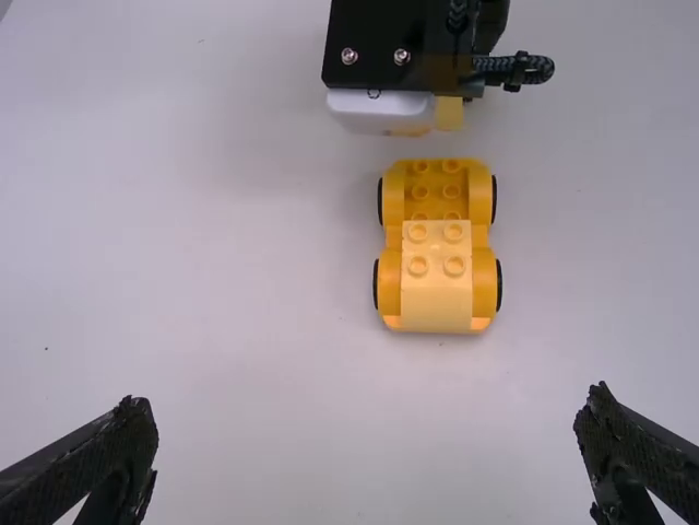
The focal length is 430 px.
**Question:** How much do the fingers need to go left or right to get in line with the pale yellow block at (437, 296)?
**Answer:** Best guess: 1.4 in right.

**Question:** Would the hand remain short of the pale yellow block at (437, 296) following a 2 in forward move along its axis? Answer yes or no.
**Answer:** yes

**Question:** What's the straight-line gap from fingertip to the studs at (450, 194)?
**Answer:** Something like 6.1 in.

